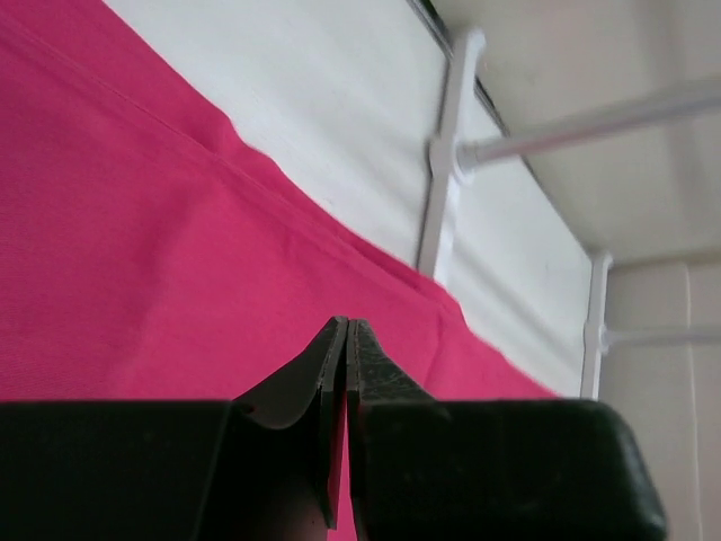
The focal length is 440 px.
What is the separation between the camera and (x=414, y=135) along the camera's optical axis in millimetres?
456

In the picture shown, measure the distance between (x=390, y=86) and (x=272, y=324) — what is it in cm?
27.3

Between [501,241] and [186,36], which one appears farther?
[501,241]

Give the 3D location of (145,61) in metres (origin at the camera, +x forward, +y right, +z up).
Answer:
(0.255, -0.127, 0.126)

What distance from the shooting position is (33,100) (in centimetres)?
21.0

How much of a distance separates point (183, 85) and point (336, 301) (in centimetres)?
18.0

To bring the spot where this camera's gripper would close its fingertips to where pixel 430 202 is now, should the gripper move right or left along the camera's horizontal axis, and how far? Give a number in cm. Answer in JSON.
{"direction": "right", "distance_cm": 7.6}

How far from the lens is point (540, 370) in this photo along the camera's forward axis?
63.7 cm

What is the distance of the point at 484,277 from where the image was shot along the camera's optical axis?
539 mm

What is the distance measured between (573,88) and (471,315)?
0.34 metres

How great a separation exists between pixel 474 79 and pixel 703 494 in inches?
29.04

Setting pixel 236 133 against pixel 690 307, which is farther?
pixel 690 307

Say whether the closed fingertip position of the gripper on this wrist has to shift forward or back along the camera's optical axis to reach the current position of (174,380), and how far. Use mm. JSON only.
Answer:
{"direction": "forward", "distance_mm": 99}

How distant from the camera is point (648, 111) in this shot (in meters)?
0.36

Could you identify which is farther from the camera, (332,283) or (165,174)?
(332,283)

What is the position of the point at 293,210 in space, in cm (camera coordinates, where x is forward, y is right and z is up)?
(32.5, -5.2, 4.9)

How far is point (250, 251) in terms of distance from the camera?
292mm

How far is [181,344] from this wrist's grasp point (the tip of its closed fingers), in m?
0.15

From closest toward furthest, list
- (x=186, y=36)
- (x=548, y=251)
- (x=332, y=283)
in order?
(x=186, y=36), (x=332, y=283), (x=548, y=251)

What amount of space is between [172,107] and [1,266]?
0.429ft

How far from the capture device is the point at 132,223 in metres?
0.24

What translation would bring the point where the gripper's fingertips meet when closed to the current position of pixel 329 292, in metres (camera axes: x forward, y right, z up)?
(0.191, -0.020, 0.004)

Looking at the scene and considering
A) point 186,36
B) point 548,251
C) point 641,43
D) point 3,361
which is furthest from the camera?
point 548,251

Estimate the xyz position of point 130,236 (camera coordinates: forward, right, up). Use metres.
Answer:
(0.237, -0.127, 0.022)

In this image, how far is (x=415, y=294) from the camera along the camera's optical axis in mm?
406

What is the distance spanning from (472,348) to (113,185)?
0.37 meters

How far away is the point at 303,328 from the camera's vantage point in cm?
31.8
